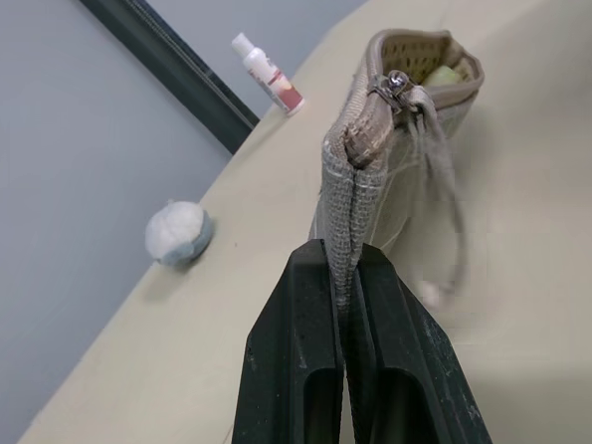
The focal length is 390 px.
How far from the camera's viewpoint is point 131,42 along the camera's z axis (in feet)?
2.893

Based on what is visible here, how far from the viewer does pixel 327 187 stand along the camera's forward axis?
0.073 meters

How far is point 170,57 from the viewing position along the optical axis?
913 mm

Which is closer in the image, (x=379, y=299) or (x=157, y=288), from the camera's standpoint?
(x=379, y=299)

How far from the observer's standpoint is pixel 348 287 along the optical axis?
7.4 cm

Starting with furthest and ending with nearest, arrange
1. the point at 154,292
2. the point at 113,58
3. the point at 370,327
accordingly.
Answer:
the point at 113,58, the point at 154,292, the point at 370,327

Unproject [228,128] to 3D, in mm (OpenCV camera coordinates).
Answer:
(-168, -233, 985)

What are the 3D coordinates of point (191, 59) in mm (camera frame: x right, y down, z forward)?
(-247, -387, 931)

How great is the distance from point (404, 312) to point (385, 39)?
108 mm

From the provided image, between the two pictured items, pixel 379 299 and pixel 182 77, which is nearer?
pixel 379 299

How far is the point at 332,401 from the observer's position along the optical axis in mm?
62

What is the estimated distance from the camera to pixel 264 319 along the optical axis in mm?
69

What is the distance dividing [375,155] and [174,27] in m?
1.034

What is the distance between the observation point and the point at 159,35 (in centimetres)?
89.8

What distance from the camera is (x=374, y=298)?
6.8cm

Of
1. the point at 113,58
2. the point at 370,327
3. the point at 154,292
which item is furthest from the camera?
the point at 113,58

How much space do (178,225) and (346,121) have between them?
402 mm

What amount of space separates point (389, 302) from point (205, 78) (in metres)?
0.958

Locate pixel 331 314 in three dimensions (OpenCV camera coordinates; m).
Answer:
(0.006, 0.015, 0.066)

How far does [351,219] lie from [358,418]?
35 millimetres

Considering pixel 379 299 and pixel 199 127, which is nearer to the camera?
pixel 379 299

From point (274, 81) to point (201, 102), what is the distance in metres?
0.420

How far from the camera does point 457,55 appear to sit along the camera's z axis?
18.9cm
